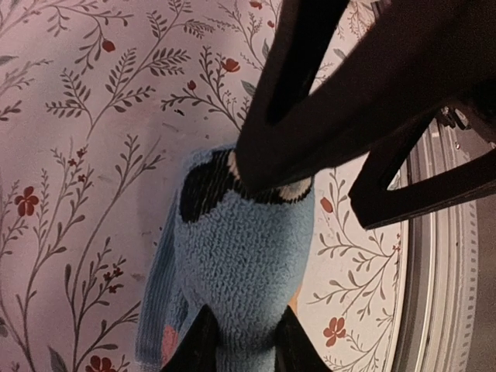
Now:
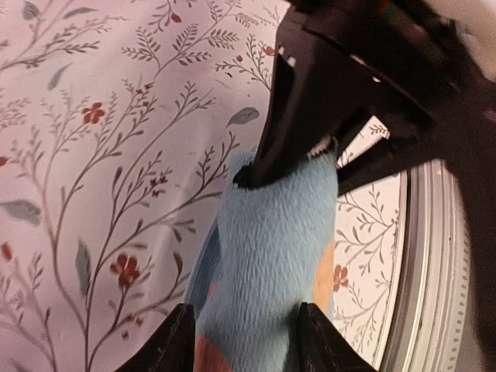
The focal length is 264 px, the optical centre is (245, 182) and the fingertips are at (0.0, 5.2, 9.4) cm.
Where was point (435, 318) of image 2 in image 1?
[444, 330]
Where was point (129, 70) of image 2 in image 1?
[58, 134]
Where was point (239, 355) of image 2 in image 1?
out of view
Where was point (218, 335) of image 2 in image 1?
out of view
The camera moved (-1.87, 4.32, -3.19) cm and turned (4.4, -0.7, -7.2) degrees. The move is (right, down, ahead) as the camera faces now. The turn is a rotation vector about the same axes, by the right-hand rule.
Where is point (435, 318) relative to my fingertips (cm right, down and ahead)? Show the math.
Same point in image 1: (444, 330)
Lens distortion: too large to triangulate
Depth by eye ≈ 19.2 cm
Right of the camera ≈ 19.0 cm
Down from the camera ≈ 13.6 cm
From the fingertips = (right, down, depth) − fingertips = (19.0, 13.6, 19.2) − (0.0, 5.2, 9.4) = (19.0, 8.4, 9.8) cm
Is that point where the fingertips would close? no
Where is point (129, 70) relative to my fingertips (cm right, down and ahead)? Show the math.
Same point in image 1: (58, 134)
Lens distortion: large, but it has little effect on this depth
Without the rotation = (58, 134) rotated by (-4.4, 0.7, 7.2) degrees = (71, 133)
Disparity in y = 133 − 70 = 63 px
Pixels from centre = 133 − 182 = -49 px
Depth = (focal length × move down − pixels from centre × move ahead) / disparity = (264 × 4.32 − (-49) × (-3.19)) / 63 = (1140.48 − 156.31) / 63 = 984.17 / 63 = 15.6 cm
Right of the camera ≈ -7.8 cm
Down from the camera ≈ -7.6 cm
From the fingertips = (right, down, depth) − fingertips = (-7.8, -7.6, 15.6) − (0.0, 5.2, 9.4) = (-7.8, -12.8, 6.2) cm
Is that point where the fingertips would close? no
